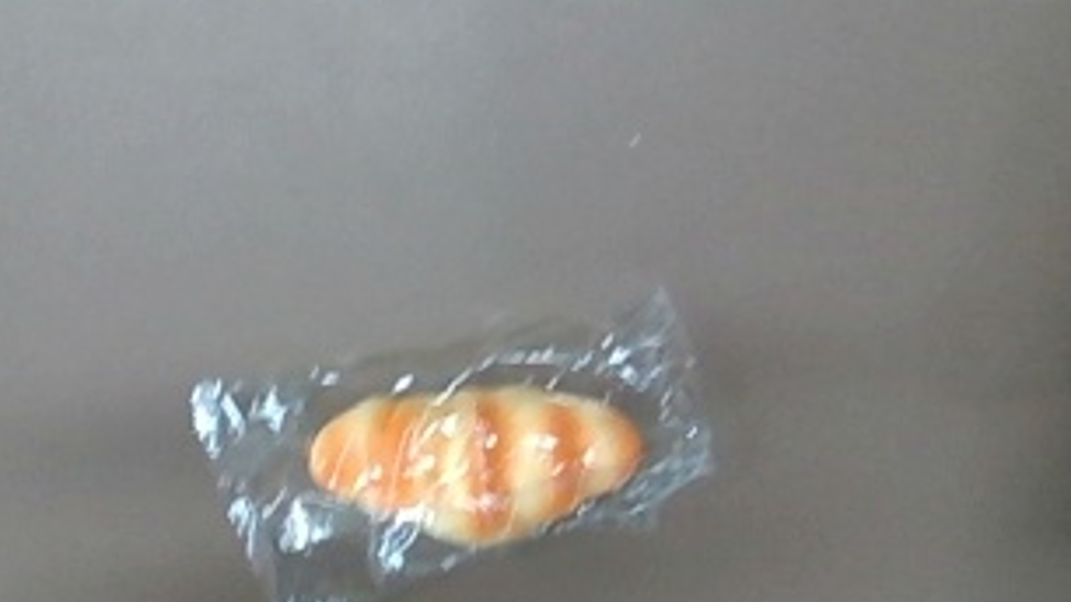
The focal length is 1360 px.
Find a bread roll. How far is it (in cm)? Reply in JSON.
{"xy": [474, 456], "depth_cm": 53.2}
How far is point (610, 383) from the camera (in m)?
0.55
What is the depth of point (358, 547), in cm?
56.1
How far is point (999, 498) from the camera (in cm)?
56.6
